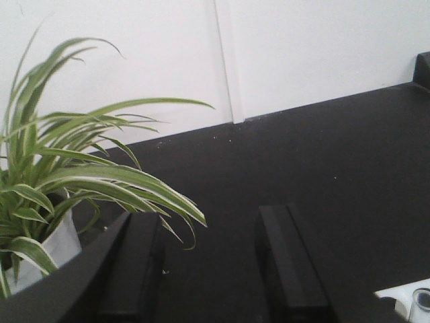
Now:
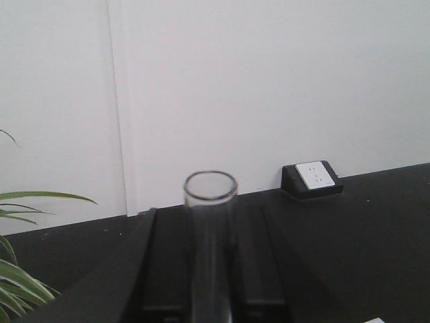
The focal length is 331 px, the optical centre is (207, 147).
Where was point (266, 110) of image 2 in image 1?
out of view
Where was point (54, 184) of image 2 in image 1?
[162, 94]
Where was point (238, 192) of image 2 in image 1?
[357, 91]
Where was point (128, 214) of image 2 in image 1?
[235, 121]
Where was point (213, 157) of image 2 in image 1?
[328, 50]
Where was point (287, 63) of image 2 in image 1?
out of view
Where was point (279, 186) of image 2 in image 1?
[410, 80]
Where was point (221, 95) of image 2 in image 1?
out of view
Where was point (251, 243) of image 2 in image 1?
on the gripper
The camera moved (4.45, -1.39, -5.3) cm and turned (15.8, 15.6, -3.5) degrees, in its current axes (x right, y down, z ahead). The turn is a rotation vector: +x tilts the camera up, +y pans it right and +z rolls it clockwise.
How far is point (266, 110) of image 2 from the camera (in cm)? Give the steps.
Match in image 1: out of view, so can't triangulate
Estimated depth ≈ 88.6 cm
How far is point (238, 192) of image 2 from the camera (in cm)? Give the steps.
Match in image 1: (357, 91)
Lens distortion: small
Corrected for the turn = (357, 91) rotated by (-15.8, -15.6, 3.5) degrees = (257, 190)
Disparity in x = 257 - 238 = 19 px
Pixels from centre = 257 - 207 = 50 px
Depth = (focal length × move right - pixels from centre × move ahead) / disparity = (331 × 4.45 - 50 × (-5.3)) / 19 = (1472.95 - (-265)) / 19 = 1737.95 / 19 = 91.5 cm
